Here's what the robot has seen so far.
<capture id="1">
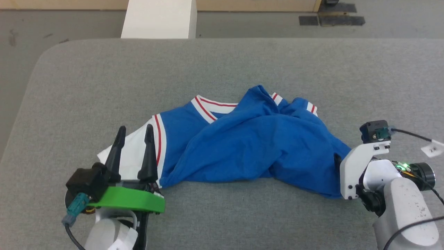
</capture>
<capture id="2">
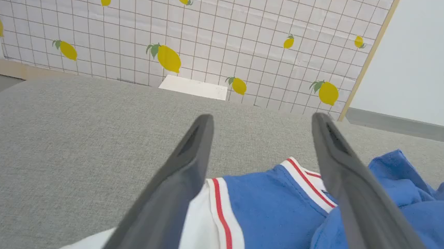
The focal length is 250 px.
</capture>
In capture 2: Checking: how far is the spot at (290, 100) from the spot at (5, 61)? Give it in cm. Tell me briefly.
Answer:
About 96.1 cm.
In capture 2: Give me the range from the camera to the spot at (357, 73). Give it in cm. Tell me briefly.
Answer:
78.8 cm from the camera.
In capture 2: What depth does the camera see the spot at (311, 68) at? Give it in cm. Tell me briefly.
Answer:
Depth: 79.6 cm.
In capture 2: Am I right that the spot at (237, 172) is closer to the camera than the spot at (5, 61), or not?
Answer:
yep
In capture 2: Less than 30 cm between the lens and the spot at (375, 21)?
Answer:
nope
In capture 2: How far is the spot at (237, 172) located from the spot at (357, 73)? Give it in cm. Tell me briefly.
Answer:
I'd say 70.7 cm.
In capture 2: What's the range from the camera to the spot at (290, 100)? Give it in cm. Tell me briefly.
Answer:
About 87.1 cm.
